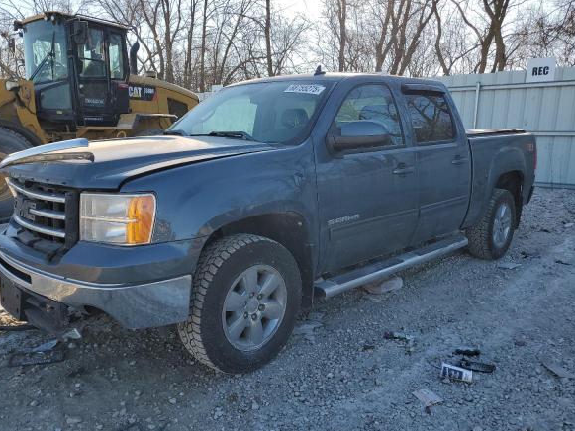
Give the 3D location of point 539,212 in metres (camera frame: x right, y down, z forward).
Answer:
(4.44, -0.06, 8.56)

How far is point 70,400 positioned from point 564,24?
1920cm

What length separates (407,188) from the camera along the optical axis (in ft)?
13.6

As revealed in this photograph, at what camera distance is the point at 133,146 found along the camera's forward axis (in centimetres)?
323

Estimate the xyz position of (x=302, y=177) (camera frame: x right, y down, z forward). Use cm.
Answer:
(10, -26, 329)

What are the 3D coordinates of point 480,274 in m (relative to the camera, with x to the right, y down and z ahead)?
(2.10, 0.64, 5.29)

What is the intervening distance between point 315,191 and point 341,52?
19.2 metres

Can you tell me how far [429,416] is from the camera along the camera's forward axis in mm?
2782

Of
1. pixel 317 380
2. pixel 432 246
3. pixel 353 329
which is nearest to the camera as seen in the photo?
pixel 317 380

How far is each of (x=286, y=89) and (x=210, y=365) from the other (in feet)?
7.33

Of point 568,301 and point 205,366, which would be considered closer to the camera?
point 205,366

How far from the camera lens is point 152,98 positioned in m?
10.5

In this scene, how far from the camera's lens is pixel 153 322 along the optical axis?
8.65 feet

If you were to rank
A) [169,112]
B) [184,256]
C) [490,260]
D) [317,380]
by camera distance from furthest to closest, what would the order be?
[169,112] > [490,260] > [317,380] > [184,256]

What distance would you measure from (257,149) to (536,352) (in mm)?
2488

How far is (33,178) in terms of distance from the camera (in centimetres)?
290

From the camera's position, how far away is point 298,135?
3443mm

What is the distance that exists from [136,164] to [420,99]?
2920mm

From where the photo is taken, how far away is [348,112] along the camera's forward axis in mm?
3793

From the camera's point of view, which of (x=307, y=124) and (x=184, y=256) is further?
(x=307, y=124)

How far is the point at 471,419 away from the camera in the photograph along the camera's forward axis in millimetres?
2749

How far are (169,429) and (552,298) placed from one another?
12.3 feet

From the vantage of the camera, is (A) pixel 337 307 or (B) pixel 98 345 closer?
(B) pixel 98 345
